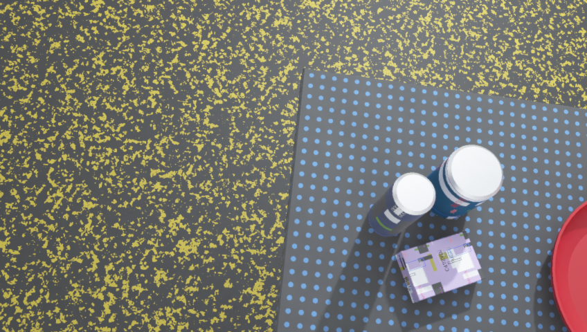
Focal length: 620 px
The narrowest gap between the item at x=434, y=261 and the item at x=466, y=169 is 2.3 cm.
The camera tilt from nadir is 19 deg.
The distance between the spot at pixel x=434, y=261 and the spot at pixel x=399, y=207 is 13.3 cm.
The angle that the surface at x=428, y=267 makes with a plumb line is 90 deg.
